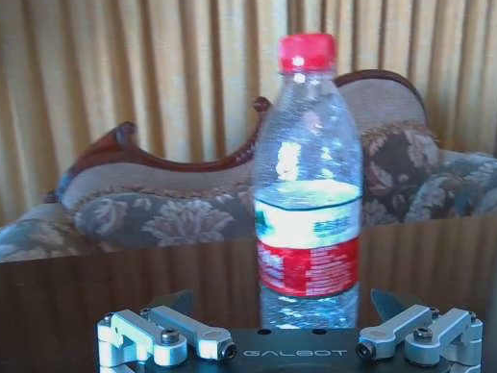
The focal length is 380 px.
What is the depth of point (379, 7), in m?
2.15
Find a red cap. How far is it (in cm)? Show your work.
Position in the image: (304, 52)
Opposite edges: (307, 34), (307, 70)
Apparent size = 70 - 34 = 36 px
Actual size ≈ 1.9 cm
Distance from the camera = focal length × actual size / apparent size = 380 × 1.9 / 36 = 20.1 cm
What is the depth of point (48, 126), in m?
1.93
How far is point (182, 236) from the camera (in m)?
1.35
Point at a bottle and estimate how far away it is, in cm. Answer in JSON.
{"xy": [308, 153], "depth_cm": 21.1}
